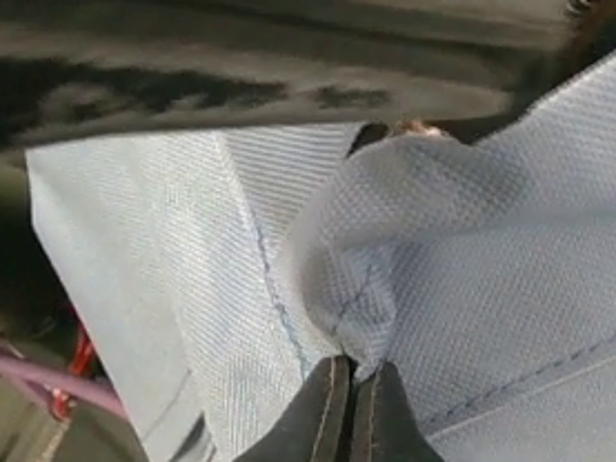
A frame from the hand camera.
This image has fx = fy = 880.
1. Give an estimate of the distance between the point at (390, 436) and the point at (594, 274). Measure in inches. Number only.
2.7
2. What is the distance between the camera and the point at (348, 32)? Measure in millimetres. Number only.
64
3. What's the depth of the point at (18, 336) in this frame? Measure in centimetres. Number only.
34.2
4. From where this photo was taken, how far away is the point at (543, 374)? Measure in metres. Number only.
0.163
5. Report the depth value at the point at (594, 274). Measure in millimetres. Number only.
155
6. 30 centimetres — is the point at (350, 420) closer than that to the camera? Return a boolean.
true
